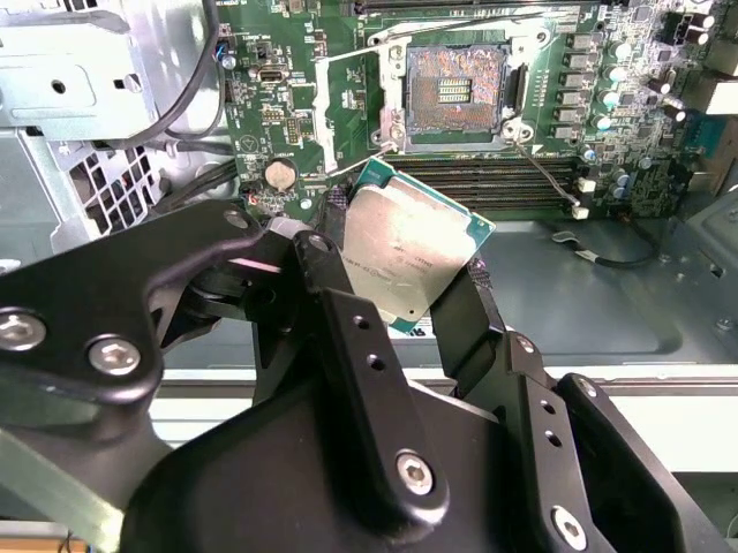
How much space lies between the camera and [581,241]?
0.306 m

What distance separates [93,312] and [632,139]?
1.052 feet

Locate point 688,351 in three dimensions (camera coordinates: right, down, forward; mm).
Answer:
(158, 38, 222)

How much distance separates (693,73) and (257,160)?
27.1 cm

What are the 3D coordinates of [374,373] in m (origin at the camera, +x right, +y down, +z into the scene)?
(0.001, 0.017, 0.077)

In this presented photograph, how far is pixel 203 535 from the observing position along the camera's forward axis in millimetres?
51

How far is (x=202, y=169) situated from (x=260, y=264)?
253 mm

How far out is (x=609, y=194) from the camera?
1.023 feet

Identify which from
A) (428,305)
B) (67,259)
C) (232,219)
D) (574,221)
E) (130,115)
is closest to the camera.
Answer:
(67,259)

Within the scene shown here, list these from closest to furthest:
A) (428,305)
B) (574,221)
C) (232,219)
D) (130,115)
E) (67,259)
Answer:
1. (67,259)
2. (232,219)
3. (428,305)
4. (130,115)
5. (574,221)

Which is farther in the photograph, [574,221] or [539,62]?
[574,221]

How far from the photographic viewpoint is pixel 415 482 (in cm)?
6.2

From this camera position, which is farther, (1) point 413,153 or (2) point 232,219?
(1) point 413,153

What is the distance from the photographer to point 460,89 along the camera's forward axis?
10.75 inches

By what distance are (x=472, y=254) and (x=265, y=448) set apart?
101mm

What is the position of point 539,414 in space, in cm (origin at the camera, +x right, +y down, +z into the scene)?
(3.5, 2.8, 9.1)

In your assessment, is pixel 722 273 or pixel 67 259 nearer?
pixel 67 259

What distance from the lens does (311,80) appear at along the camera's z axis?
27.5 centimetres

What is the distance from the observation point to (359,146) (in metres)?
0.298

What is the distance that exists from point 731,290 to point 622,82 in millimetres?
134

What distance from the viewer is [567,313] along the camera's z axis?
253mm

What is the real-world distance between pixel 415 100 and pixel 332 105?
51 mm

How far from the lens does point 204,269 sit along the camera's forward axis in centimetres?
9.3
